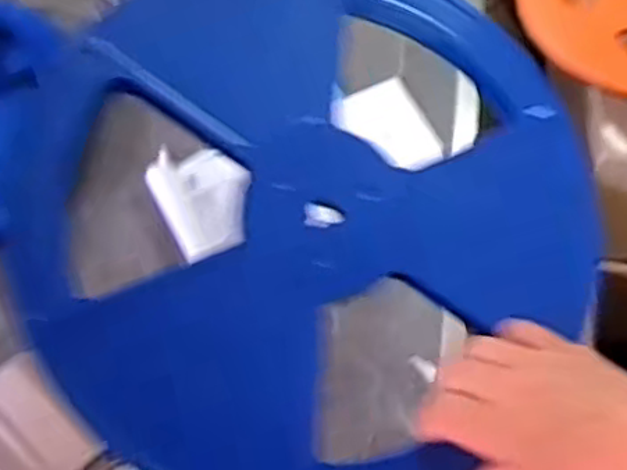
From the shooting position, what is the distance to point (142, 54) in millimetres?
478

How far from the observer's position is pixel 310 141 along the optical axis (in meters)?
0.49

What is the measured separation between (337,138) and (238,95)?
0.199ft

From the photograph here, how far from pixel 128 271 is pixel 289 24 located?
0.48 metres

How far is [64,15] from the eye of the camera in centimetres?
105.9

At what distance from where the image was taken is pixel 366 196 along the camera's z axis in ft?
1.60

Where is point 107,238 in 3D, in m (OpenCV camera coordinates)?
(-0.207, 0.003, 0.897)

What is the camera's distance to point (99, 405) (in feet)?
1.42

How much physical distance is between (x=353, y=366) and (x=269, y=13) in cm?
46.4

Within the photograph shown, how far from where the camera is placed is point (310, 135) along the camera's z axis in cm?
49.0

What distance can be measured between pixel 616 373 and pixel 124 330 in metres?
0.25

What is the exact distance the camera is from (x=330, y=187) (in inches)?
19.17

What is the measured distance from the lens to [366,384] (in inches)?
34.28

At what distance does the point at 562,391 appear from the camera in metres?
0.41

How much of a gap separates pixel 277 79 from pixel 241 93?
22 mm

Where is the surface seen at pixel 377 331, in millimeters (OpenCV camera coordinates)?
(68, 100, 883)

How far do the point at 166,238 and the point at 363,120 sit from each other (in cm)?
25.7

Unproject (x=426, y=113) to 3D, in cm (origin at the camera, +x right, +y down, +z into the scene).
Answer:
(13.4, -14.4, 99.1)
